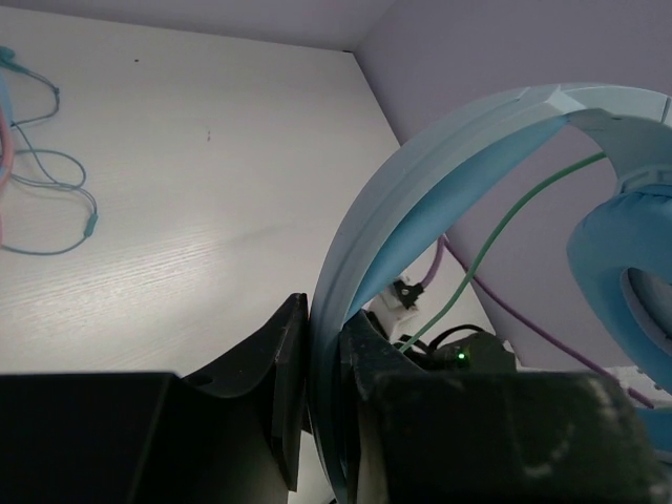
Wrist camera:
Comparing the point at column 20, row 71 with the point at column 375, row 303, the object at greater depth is the point at column 20, row 71.
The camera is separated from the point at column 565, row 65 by 26.6 inches.
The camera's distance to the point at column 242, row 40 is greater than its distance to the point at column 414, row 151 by 23.6 inches.
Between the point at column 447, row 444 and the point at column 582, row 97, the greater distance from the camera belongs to the point at column 582, row 97.
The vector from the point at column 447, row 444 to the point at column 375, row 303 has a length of 14.5 inches.
